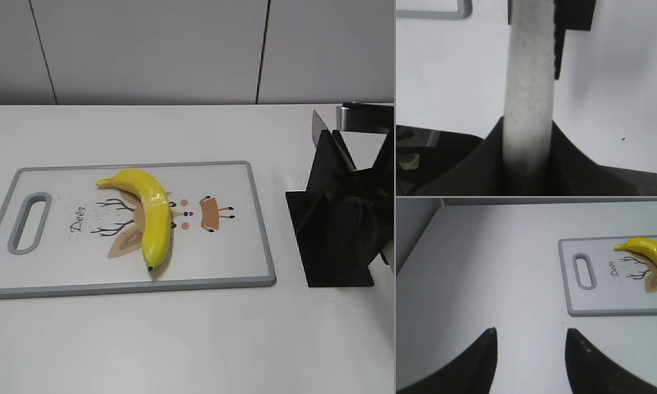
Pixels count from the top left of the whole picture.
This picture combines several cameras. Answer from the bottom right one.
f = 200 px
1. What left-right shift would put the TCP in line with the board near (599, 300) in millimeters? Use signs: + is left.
-139
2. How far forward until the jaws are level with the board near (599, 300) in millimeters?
265
